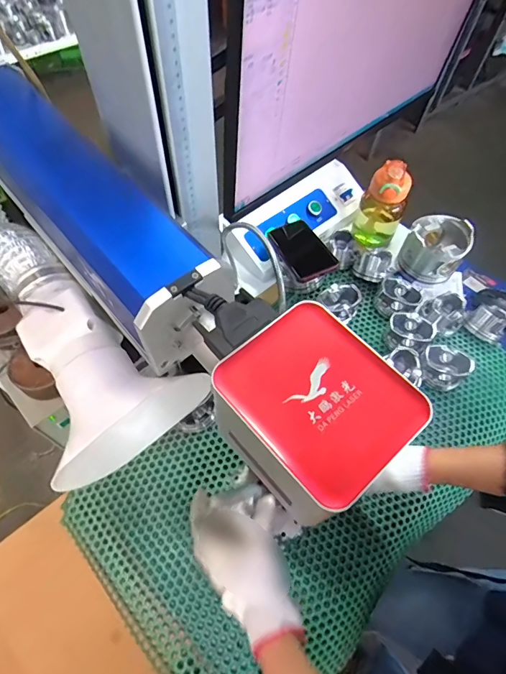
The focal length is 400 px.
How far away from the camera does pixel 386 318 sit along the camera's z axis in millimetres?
740

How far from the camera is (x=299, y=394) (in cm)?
26.3

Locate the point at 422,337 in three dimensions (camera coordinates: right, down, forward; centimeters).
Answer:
(29.8, 0.1, 70.9)

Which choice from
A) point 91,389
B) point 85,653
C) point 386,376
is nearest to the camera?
point 386,376

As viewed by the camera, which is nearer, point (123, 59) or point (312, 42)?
point (123, 59)

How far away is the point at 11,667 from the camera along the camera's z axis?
1049mm

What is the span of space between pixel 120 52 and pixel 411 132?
2.61 meters

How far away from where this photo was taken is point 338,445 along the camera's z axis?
0.25 metres

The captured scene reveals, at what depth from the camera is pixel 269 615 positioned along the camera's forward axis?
377 mm

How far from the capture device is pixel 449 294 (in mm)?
735

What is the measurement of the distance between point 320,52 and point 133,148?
74.9 centimetres

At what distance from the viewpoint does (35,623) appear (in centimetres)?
108.7

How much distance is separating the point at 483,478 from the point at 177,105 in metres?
0.49

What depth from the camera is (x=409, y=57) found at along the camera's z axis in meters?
0.79

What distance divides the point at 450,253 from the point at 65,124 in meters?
0.67

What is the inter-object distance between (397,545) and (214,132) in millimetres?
580

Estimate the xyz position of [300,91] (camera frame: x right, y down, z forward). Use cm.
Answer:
(12.8, -65.8, 108.3)

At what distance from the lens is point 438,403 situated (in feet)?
2.19

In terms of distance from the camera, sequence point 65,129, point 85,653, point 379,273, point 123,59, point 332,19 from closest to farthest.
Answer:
point 123,59
point 65,129
point 379,273
point 332,19
point 85,653

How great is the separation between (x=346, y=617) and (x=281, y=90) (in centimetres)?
64.0

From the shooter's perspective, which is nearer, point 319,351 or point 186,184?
point 319,351

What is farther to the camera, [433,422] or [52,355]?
[433,422]

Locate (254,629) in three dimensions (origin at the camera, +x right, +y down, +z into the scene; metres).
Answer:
(0.001, 0.272, 0.376)
